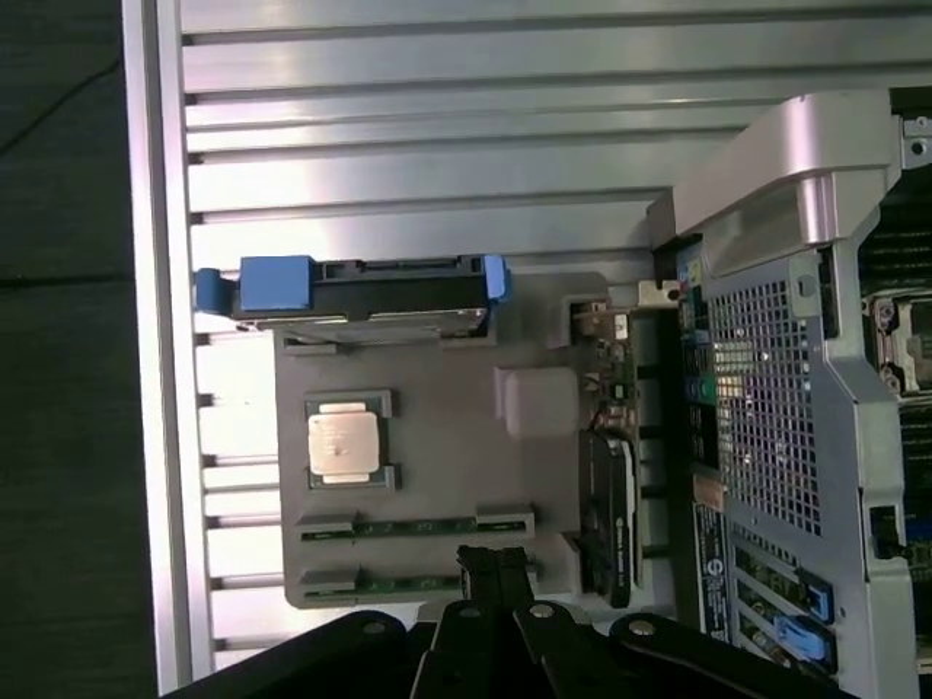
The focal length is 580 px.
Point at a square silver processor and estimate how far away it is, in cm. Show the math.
Pixel: (344, 428)
Opposite edges: (343, 404), (343, 482)
Apparent size = 482 - 404 = 78 px
Actual size: about 4.8 cm
Depth = focal length * actual size / apparent size = 580 * 4.8 / 78 = 35.7 cm
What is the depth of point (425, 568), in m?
0.364
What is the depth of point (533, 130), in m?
0.382
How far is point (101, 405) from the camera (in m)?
1.193
